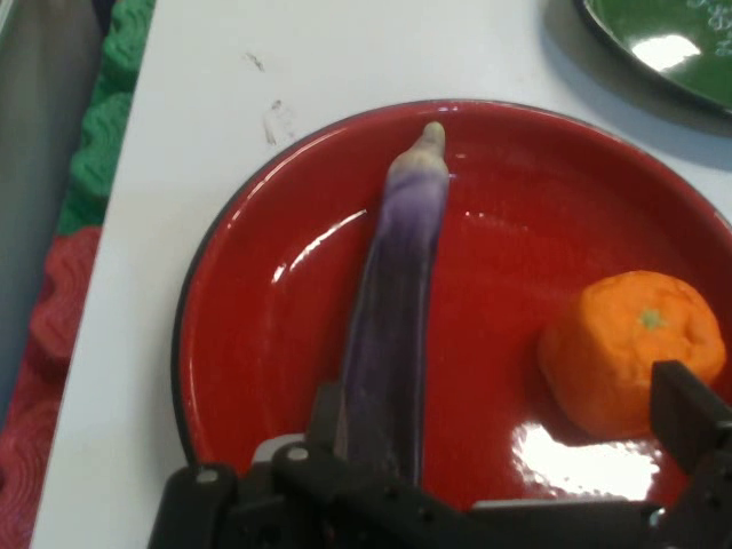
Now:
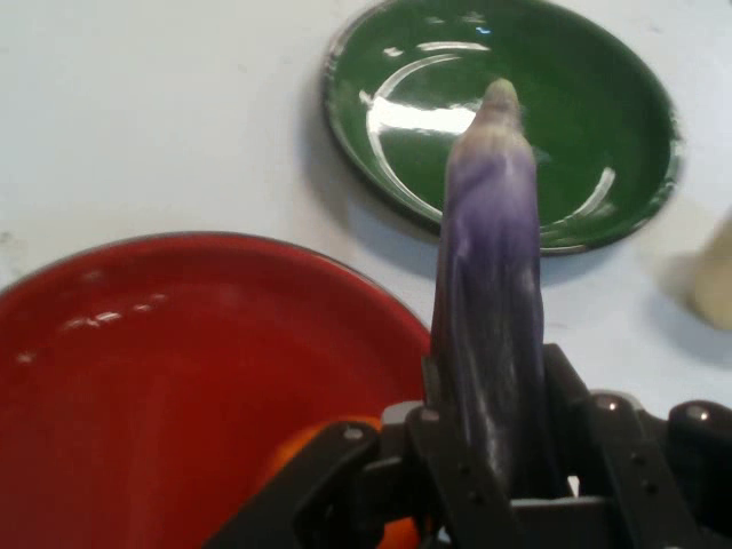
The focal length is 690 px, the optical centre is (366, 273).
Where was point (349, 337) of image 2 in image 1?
[605, 204]
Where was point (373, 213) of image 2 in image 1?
[615, 93]
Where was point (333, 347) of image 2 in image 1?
[587, 213]
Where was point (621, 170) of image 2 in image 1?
out of view
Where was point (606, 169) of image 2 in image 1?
out of view
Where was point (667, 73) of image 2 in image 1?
out of view
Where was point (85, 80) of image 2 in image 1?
out of view
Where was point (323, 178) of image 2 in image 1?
[561, 60]
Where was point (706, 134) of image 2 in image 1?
out of view
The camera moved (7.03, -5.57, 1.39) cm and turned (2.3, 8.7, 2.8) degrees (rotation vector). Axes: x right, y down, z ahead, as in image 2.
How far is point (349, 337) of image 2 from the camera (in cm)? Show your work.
Same point in image 1: (605, 204)
Lens distortion: small
Corrected for the turn = (605, 204) rotated by (-2.3, -8.7, -2.8) degrees = (489, 225)
Shift in x = 489 − 349 = 140 px
Pixels from centre = 489 − 366 = 123 px
Depth = (focal length × move right − pixels from centre × move ahead) ÷ shift = (690 × 7.03 − 123 × 1.39) ÷ 140 = (4850.7 − 170.97) ÷ 140 = 4679.73 ÷ 140 = 33.4 cm
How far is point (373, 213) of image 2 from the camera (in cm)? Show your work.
Same point in image 1: (615, 93)
Lens distortion: small
Corrected for the turn = (615, 93) rotated by (-2.3, -8.7, -2.8) degrees = (492, 120)
Shift in x = 492 − 373 = 119 px
Pixels from centre = 492 − 366 = 126 px
Depth = (focal length × move right − pixels from centre × move ahead) ÷ shift = (690 × 7.03 − 126 × 1.39) ÷ 119 = (4850.7 − 175.14) ÷ 119 = 4675.56 ÷ 119 = 39.3 cm
